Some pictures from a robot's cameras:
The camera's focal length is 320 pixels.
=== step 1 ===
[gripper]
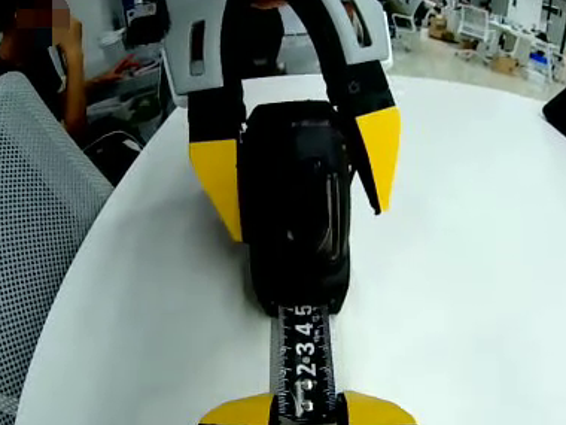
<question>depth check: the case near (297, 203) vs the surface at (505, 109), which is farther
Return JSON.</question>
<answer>{"answer": "surface at (505, 109)"}</answer>
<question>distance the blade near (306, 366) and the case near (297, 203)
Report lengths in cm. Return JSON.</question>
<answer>{"answer_cm": 6.7}</answer>
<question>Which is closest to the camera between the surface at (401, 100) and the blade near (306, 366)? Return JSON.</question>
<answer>{"answer": "blade near (306, 366)"}</answer>
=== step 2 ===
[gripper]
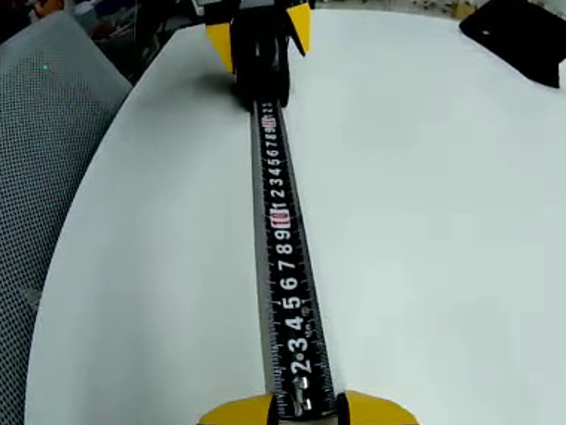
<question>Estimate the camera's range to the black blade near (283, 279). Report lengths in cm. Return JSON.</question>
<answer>{"answer_cm": 15.1}</answer>
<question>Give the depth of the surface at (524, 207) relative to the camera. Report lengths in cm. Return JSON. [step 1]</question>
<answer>{"answer_cm": 20.0}</answer>
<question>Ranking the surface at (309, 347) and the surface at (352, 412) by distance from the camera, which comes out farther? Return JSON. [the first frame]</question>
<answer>{"answer": "surface at (309, 347)"}</answer>
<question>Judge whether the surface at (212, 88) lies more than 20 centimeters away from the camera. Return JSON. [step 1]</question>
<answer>{"answer": false}</answer>
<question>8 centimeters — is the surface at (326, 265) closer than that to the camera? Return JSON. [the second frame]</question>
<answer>{"answer": false}</answer>
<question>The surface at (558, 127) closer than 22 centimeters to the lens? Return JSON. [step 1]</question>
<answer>{"answer": false}</answer>
